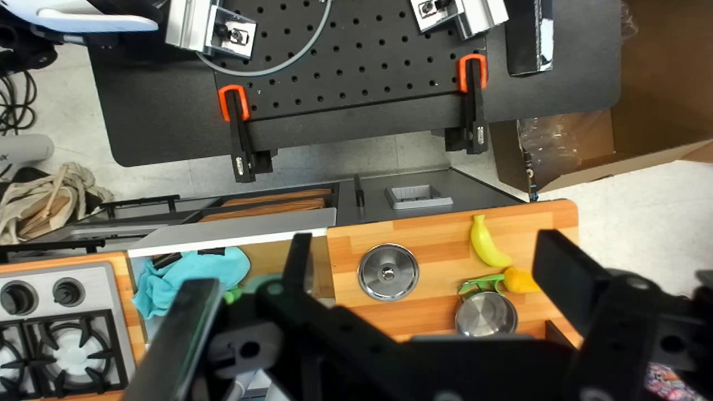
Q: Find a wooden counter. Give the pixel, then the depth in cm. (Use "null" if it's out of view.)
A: (445, 245), 61.3cm
